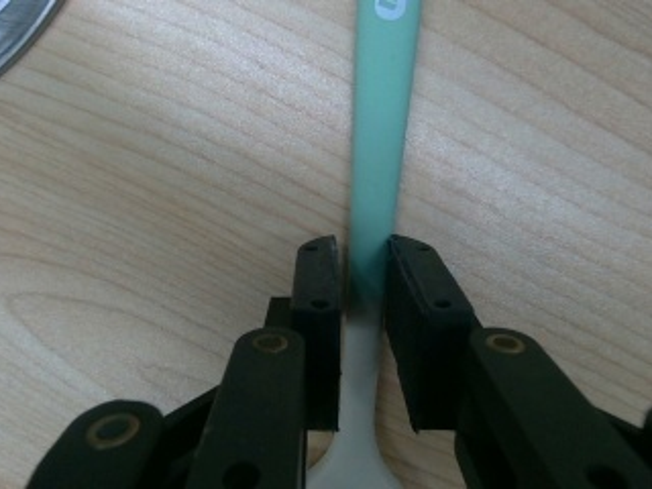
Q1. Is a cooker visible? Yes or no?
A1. No

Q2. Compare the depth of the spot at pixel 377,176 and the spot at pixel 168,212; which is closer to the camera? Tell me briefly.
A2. The spot at pixel 377,176.

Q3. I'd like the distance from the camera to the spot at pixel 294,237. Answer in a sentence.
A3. It's roughly 11.4 cm from the lens.

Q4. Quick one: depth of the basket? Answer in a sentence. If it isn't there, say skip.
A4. skip

